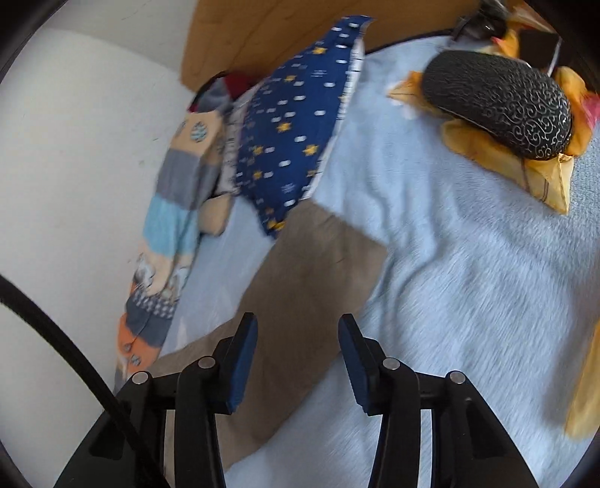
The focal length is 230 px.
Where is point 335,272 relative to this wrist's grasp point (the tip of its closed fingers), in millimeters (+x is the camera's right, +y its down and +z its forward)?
(34, -25, 77)

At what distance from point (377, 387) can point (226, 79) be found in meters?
0.615

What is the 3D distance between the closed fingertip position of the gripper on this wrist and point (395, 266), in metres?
0.101

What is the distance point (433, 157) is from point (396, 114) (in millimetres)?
88

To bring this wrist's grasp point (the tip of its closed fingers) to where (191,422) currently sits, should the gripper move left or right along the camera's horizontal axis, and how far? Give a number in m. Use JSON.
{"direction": "left", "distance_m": 0.029}

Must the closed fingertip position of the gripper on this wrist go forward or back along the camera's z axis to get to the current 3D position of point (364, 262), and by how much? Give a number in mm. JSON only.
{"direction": "forward", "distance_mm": 64}

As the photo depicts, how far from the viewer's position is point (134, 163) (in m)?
0.754

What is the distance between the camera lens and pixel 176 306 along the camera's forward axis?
0.577 metres

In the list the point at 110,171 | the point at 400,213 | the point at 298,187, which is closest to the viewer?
the point at 400,213

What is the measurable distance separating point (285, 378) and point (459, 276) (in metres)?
0.175

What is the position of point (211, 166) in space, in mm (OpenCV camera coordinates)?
(-192, -209, 469)

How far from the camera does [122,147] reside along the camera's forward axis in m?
0.695

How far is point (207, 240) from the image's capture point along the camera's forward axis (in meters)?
0.617

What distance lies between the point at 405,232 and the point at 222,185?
45.8 centimetres

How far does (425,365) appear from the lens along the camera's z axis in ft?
0.434

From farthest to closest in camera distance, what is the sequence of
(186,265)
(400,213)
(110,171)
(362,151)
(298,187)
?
(110,171) → (186,265) → (298,187) → (362,151) → (400,213)

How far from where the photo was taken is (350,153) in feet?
0.871

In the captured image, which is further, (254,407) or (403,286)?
(254,407)

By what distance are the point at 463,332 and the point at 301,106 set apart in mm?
307

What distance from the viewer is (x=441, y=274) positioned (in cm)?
14.8

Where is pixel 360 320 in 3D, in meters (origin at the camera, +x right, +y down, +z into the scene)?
(0.054, 0.052, 0.186)

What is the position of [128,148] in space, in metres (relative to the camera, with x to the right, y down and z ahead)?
(-0.721, -0.477, 0.713)

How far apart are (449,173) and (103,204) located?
1.141m

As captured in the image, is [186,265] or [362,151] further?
[186,265]

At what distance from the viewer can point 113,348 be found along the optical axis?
0.895 meters

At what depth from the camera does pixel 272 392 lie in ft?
0.663

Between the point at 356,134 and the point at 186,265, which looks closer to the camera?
the point at 356,134
